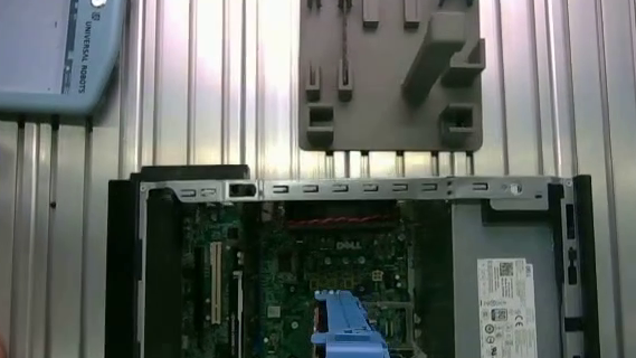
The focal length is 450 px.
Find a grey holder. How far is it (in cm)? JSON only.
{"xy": [391, 64], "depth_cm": 50.4}
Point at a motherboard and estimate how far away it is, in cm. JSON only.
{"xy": [247, 290], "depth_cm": 41.8}
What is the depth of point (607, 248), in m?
0.494
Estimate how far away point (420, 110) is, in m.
0.502
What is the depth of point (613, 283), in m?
0.491
